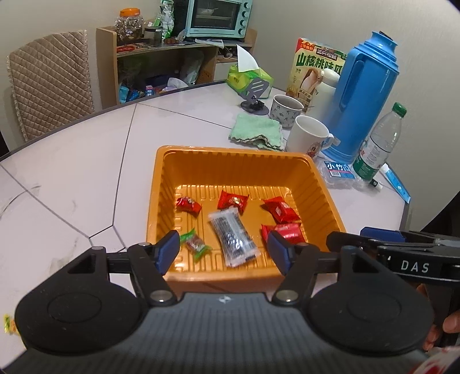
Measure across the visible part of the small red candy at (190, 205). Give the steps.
Physical span ≈ 3.9 cm
Opposite edges: (177, 199), (199, 210)
Span in the image = √((199 − 177)² + (210 − 199)²) = 25 px
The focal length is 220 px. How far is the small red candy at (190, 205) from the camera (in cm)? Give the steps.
Depth = focal length × physical span ÷ span in the image = 220 × 3.9 ÷ 25 = 34.3 cm
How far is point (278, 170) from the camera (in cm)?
38.1
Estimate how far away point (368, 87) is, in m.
0.364
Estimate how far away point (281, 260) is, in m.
0.110
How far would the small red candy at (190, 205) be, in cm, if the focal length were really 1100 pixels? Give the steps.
Depth = focal length × physical span ÷ span in the image = 1100 × 3.9 ÷ 25 = 171.6 cm
